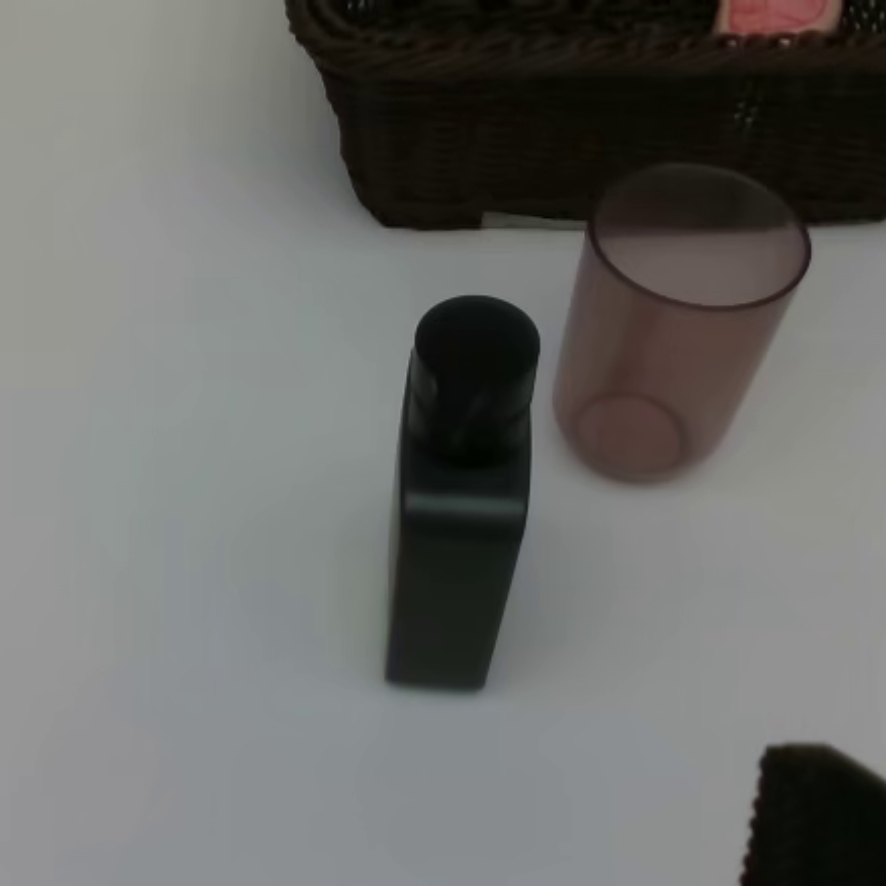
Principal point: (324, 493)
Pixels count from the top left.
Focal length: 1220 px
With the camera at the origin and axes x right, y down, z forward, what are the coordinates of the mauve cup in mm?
(120, -74, 402)
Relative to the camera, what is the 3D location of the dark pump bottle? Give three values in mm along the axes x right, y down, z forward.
(35, -14, 307)
